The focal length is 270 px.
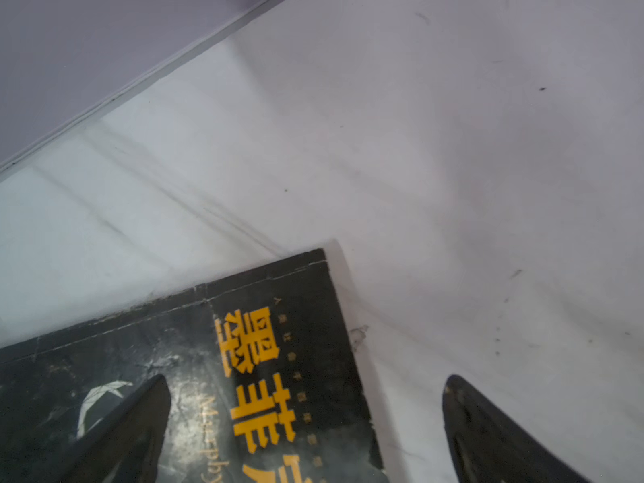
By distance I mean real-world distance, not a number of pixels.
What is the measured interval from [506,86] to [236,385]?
208 millimetres

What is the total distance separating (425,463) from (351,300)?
0.257 feet

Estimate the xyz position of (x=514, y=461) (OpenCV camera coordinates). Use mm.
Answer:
(45, 49, 67)

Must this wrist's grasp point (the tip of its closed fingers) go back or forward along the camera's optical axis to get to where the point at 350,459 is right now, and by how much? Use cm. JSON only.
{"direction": "forward", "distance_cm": 2.2}

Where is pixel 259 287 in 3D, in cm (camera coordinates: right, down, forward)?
(-3.1, 2.1, 13.0)

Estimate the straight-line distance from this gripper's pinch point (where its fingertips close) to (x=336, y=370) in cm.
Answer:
3.1

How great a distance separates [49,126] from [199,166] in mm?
99

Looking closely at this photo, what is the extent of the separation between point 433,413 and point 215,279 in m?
0.126

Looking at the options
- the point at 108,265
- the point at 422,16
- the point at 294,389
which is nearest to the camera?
the point at 294,389

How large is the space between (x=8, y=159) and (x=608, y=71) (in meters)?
0.355

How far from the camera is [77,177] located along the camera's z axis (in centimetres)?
15.1

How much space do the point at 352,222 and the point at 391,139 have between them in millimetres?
51

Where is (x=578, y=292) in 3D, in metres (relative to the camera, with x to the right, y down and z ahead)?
(0.130, 0.024, 0.144)

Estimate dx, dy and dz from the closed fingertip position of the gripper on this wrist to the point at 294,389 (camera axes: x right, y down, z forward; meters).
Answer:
(-0.007, 0.012, 0.027)

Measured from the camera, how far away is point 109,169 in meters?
0.152

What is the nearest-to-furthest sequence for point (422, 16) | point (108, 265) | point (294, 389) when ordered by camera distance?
point (294, 389) → point (108, 265) → point (422, 16)

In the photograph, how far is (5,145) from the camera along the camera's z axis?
15.5 centimetres

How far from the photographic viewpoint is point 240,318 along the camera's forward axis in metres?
0.128

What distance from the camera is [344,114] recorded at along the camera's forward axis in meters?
0.157

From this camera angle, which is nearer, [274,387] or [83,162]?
[274,387]

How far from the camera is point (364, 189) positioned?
151 mm

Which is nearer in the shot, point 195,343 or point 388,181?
point 195,343

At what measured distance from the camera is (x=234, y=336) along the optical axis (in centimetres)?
12.6

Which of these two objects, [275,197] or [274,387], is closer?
[274,387]

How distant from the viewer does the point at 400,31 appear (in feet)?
0.542

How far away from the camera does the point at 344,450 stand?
0.384ft

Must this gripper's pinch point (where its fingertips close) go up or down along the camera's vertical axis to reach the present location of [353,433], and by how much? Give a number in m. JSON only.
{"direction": "down", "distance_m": 0.027}
